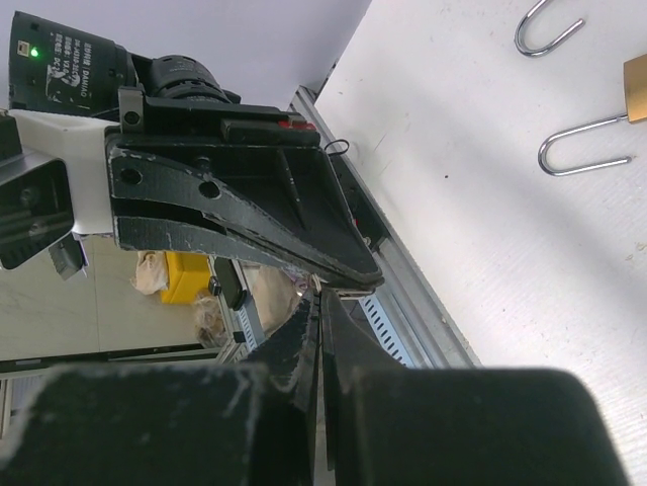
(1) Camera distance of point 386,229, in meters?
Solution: 0.589
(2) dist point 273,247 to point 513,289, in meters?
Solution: 0.351
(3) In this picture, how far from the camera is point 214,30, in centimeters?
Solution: 67.4
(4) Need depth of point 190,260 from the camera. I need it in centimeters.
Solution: 273.0
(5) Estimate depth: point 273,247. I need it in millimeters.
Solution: 175
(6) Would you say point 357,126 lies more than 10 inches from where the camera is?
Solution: yes
